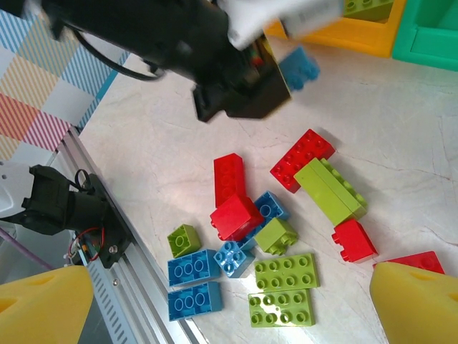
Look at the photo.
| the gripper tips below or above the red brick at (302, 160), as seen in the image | Below. |
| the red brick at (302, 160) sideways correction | Right: 0.08 m. |
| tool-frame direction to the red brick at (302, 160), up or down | Down. |
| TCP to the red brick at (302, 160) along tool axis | 0.20 m. |
